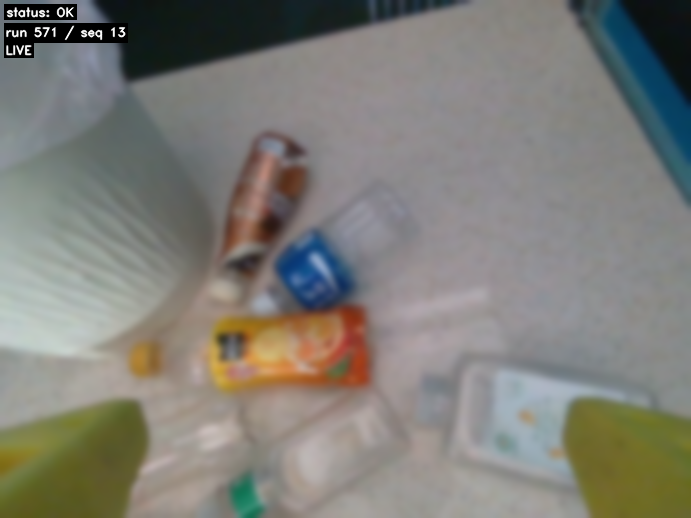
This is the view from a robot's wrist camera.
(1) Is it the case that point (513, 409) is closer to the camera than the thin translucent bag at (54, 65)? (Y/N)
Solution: N
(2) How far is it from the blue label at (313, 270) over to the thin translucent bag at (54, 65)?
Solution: About 0.214 meters
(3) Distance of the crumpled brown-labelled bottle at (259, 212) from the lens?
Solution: About 0.388 meters
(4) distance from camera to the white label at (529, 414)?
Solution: About 0.295 meters
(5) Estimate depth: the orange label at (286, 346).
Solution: About 0.325 meters
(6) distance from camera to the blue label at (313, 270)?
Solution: About 0.348 meters
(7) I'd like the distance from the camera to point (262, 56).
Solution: About 0.535 meters
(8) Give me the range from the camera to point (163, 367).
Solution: About 0.350 meters
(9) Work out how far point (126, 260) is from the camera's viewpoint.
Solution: About 0.304 meters
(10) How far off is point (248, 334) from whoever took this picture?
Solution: About 0.334 meters
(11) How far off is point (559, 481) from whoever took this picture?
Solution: About 0.277 meters
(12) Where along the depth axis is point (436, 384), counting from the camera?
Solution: About 0.319 meters
